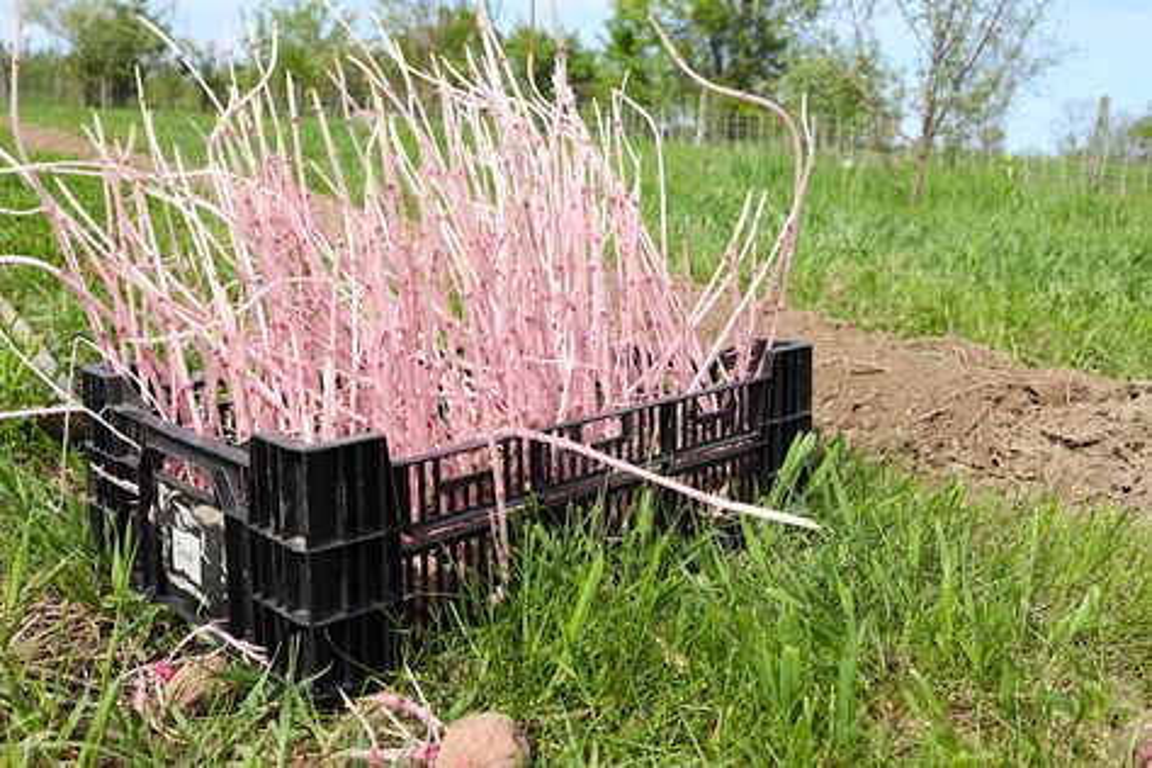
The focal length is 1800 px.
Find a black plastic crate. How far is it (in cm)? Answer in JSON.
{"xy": [390, 511], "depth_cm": 151.4}
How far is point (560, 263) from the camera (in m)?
1.662
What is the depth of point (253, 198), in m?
1.618
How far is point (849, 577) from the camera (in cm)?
159.4
